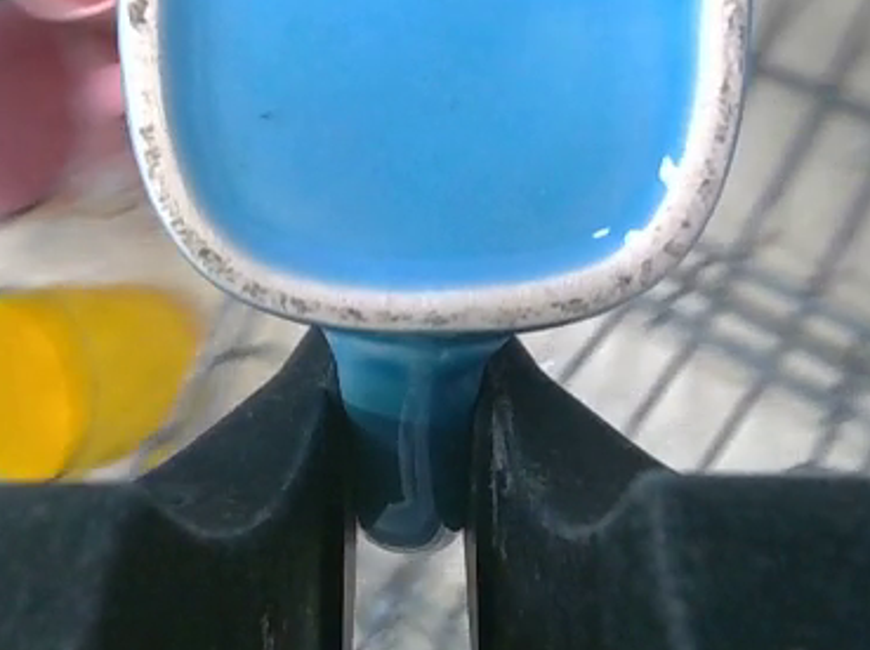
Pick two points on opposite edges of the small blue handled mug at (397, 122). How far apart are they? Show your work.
Physical size ≈ 5.9 cm
Edge pixels: (130, 122), (736, 122)
Apparent size = 736 - 130 = 606 px
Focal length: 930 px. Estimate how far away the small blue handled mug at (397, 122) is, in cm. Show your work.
Distance = focal length × physical size / apparent size = 930 × 5.9 / 606 = 9.1 cm
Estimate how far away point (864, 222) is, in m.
0.33
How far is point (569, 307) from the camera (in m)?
0.09
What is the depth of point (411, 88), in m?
0.09
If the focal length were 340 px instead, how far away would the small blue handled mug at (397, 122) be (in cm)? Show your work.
Distance = focal length × physical size / apparent size = 340 × 5.9 / 606 = 3.3 cm
